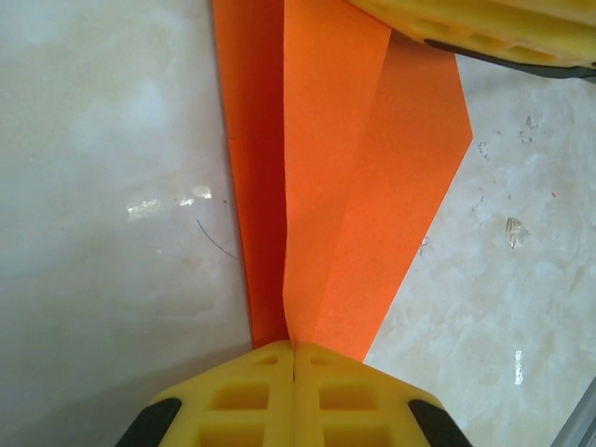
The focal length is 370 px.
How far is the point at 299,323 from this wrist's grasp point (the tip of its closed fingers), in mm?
9

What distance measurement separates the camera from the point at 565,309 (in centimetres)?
18.6

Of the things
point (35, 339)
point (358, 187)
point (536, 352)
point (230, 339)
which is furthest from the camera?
point (536, 352)

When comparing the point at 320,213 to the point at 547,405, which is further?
the point at 547,405

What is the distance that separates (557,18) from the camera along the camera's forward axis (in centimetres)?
6.1

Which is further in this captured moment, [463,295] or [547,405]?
[547,405]

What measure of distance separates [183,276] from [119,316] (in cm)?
1.5

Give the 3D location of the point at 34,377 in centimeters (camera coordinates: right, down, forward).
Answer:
(-4.8, 2.8, 6.7)

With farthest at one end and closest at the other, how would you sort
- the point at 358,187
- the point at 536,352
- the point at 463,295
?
the point at 536,352, the point at 463,295, the point at 358,187

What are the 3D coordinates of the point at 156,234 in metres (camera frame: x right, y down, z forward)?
(-0.030, 0.002, 0.080)

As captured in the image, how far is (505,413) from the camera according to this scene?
5.97 inches

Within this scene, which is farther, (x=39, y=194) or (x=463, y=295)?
(x=463, y=295)

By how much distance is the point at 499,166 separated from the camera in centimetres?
15.8

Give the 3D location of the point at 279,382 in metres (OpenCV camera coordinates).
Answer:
(-0.002, 0.029, 0.069)

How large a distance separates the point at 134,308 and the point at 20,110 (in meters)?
0.044

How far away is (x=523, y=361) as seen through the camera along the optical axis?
161 millimetres

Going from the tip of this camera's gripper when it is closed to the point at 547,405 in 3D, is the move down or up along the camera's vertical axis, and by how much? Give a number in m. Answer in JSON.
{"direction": "down", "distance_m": 0.050}

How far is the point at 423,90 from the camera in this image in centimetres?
13.1

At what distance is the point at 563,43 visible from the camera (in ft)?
0.222

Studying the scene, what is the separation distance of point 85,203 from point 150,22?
43mm

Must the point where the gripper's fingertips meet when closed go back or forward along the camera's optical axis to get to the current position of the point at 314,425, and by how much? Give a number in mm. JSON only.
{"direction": "back", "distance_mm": 37}

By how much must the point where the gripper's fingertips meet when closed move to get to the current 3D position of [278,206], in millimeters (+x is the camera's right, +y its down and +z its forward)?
(-4, -40, 3)

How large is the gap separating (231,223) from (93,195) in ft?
0.100

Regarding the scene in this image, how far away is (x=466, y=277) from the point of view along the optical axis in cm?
14.1

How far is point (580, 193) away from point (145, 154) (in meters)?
0.229

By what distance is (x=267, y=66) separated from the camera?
95mm

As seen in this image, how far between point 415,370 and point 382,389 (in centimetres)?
6.5
